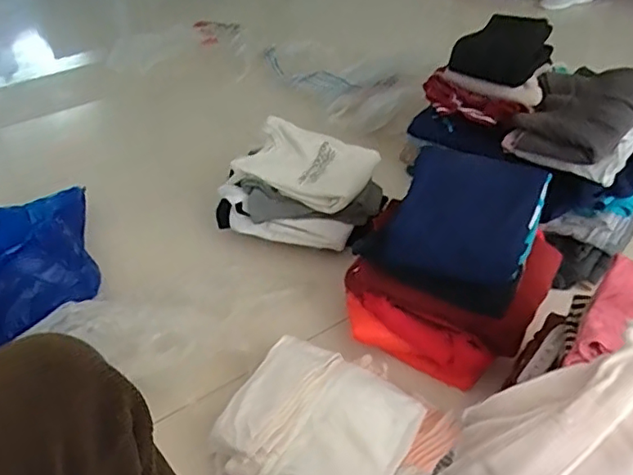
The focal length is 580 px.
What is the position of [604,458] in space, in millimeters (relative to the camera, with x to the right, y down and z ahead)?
(100, 76, 205)

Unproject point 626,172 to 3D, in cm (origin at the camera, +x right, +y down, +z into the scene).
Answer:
(54.0, -11.3, 101.8)

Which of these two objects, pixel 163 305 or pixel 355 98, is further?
pixel 355 98

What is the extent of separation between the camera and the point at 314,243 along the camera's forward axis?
1090mm

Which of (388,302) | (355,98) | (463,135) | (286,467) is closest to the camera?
(286,467)

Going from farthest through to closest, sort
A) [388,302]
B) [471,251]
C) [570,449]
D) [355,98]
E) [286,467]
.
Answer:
1. [355,98]
2. [388,302]
3. [471,251]
4. [286,467]
5. [570,449]

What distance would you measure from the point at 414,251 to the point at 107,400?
0.538 metres

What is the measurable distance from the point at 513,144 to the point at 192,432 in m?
0.749

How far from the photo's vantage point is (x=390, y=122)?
4.591 feet

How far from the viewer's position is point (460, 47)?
114.7 cm

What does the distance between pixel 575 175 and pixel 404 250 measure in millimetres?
369

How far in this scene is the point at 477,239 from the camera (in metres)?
0.836

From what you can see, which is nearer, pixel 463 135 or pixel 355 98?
pixel 463 135

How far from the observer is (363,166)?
44.95 inches

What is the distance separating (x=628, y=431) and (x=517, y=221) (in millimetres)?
670

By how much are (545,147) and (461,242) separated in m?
0.334

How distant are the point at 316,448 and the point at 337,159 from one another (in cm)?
56.7

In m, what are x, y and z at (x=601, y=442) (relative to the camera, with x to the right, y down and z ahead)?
(0.099, 0.072, 0.207)

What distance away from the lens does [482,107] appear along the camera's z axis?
45.16 inches

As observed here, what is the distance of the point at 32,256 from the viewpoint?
0.971 meters

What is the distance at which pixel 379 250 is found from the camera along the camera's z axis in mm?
880

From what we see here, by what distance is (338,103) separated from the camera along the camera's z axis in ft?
4.843

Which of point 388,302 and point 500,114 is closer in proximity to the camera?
point 388,302
